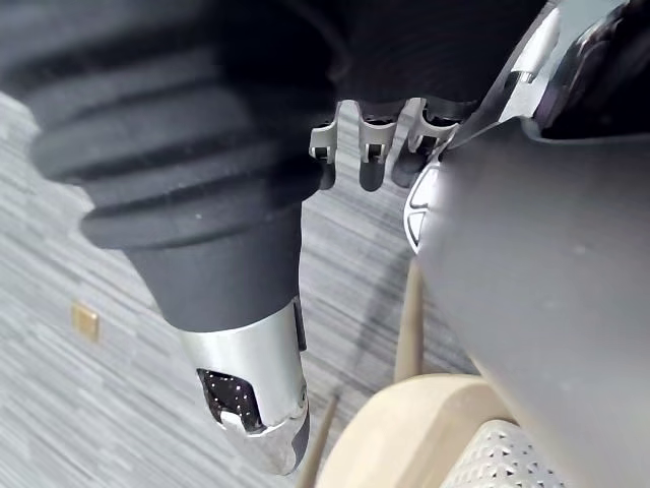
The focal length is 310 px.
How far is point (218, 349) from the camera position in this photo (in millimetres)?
67

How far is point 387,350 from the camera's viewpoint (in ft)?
2.327

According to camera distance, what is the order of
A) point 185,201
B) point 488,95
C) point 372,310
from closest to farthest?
point 185,201 → point 488,95 → point 372,310

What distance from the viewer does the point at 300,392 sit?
0.085 meters

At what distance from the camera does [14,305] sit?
113.4 centimetres

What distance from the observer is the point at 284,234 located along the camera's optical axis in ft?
0.220

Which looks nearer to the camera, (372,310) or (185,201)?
(185,201)

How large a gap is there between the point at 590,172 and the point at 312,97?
0.199 ft

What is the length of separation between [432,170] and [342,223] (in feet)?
1.760

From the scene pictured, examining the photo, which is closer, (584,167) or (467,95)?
(584,167)

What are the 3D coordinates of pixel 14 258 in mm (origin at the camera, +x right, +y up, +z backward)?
(-1045, -15, -1064)

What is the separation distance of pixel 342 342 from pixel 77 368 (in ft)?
3.273

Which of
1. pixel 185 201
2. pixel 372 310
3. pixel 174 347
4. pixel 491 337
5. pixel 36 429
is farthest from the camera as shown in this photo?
pixel 36 429

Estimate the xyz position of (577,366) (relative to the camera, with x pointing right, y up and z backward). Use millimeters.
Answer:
(48, -20, -56)

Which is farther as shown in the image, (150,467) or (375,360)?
(150,467)

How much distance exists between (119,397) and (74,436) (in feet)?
1.340

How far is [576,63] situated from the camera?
0.095 m

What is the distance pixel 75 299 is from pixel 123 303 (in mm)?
209

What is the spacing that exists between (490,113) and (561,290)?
7.9 centimetres

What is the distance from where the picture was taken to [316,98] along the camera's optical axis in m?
0.061

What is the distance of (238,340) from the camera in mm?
66

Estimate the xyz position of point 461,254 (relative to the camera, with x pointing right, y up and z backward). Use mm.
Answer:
(46, 0, -97)

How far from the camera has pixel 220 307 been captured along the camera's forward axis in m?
0.063
